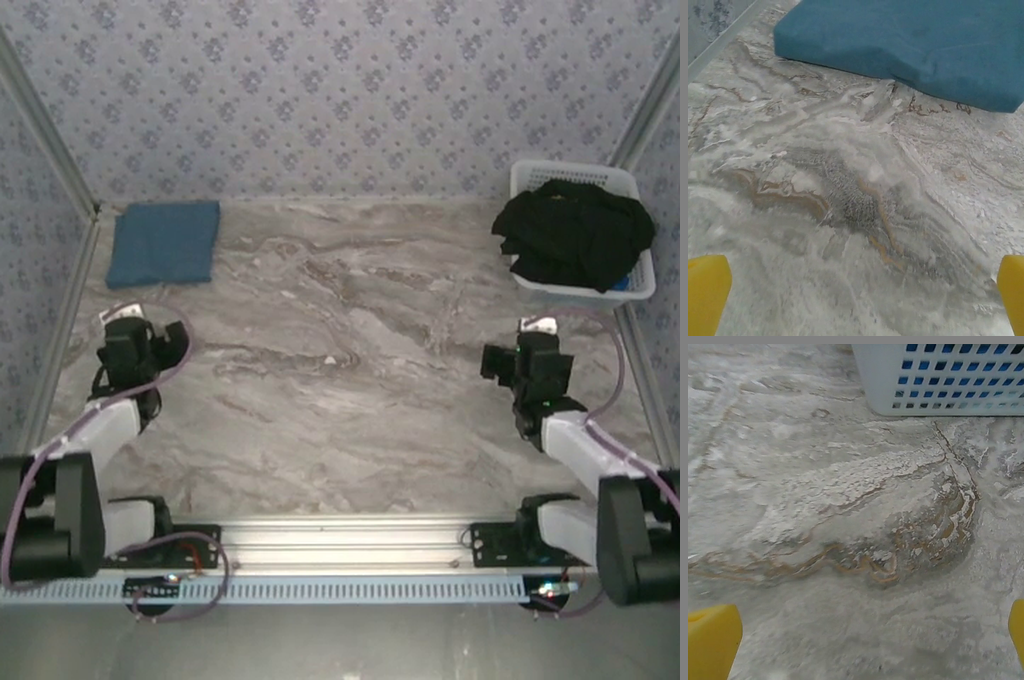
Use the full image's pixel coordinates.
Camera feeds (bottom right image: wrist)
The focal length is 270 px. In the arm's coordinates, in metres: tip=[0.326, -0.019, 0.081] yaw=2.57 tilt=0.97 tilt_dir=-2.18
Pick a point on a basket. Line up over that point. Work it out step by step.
Basket: pixel (976, 378)
Going straight down, the gripper lands at: (868, 637)
Offset right in the picture ≈ 0.071 m
Offset up in the picture ≈ 0.150 m
Picture right, in the arm's axes = (cos(yaw), sin(yaw)) = (cos(2.57), sin(2.57)) = (-0.841, 0.541)
Picture up, in the arm's axes = (-sin(yaw), cos(yaw)) = (-0.541, -0.841)
Move = offset right × picture right + offset up × picture up = 0.071 × (-0.841, 0.541) + 0.150 × (-0.541, -0.841) = (-0.141, -0.088) m
Goal = tip + move = (0.326, -0.019) + (-0.141, -0.088) = (0.185, -0.107) m
Distance to move = √((-0.141)² + (-0.088)²) = 0.166 m
Lined up before the move (within 0.02 m)? 0.166 ≥ 0.02, so no
